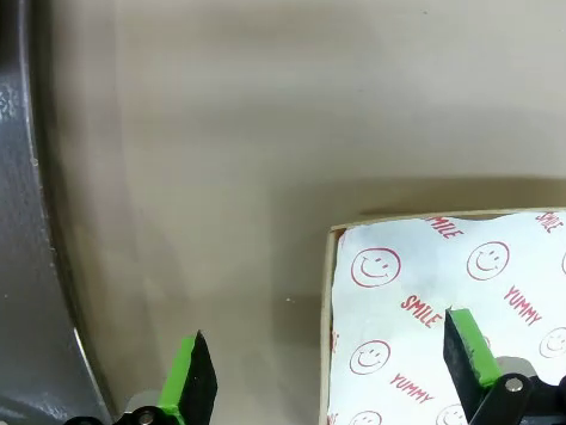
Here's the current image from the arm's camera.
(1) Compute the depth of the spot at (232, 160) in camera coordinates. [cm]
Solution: 15.0 cm.
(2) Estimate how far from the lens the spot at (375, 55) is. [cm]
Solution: 13.4 cm.
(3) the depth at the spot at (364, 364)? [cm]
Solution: 17.7 cm.
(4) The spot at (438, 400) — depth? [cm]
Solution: 18.4 cm.
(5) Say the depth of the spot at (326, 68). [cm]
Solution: 13.7 cm.
